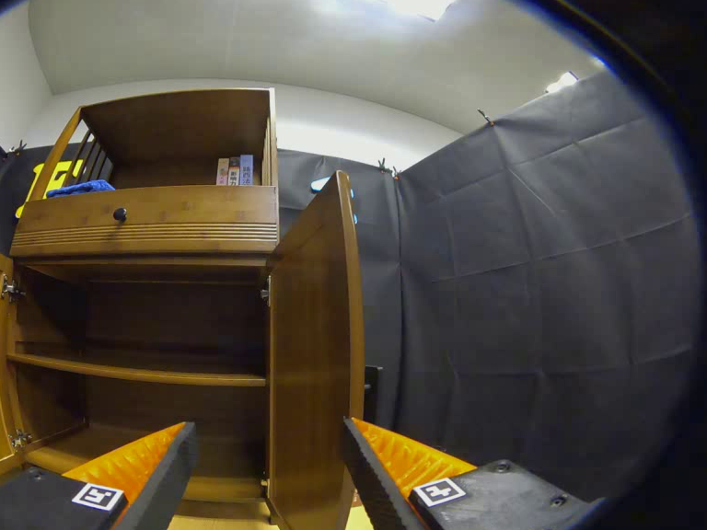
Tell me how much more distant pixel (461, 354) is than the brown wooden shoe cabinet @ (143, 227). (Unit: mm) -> 560 millimetres
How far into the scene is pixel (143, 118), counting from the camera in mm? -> 632 millimetres
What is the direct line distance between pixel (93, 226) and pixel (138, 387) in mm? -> 529 millimetres
